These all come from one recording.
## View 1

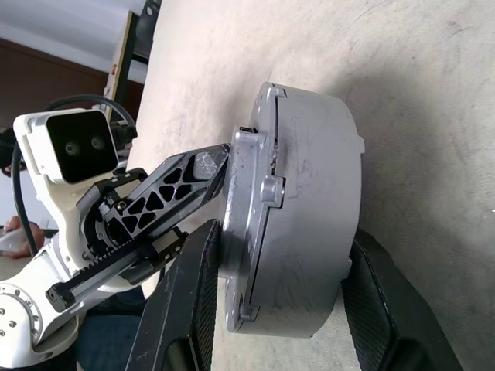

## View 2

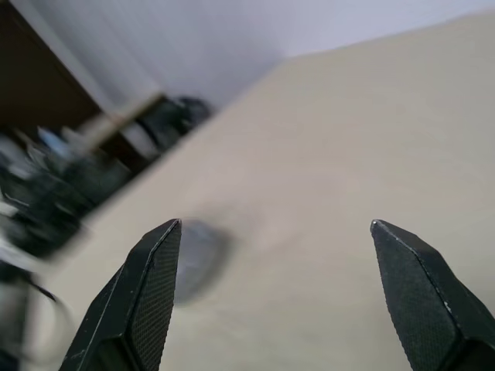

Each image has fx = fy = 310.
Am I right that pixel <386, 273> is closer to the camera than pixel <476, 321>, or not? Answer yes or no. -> No
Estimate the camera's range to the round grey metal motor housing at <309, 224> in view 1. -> The camera is 7.4 centimetres from the round grey metal motor housing at <309, 224> in view 1.
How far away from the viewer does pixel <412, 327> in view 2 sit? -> Depth: 7.7 centimetres.
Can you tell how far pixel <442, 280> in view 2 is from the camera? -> Its depth is about 6.9 centimetres.
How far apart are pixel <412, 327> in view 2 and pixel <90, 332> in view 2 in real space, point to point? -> ~7.6 centimetres
